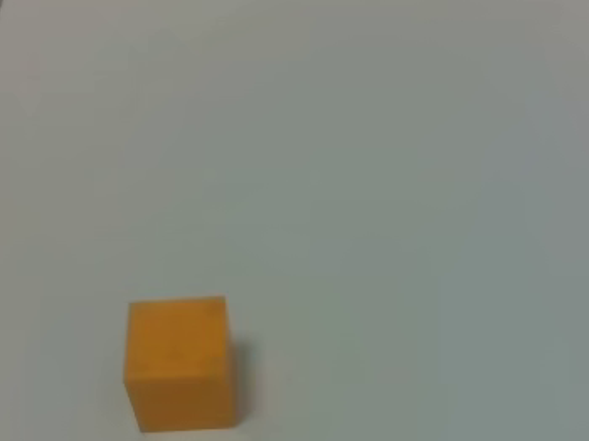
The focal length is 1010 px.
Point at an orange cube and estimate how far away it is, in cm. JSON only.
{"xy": [177, 369], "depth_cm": 37.6}
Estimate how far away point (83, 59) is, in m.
0.564
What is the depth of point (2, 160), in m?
0.514
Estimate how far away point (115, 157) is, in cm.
51.3
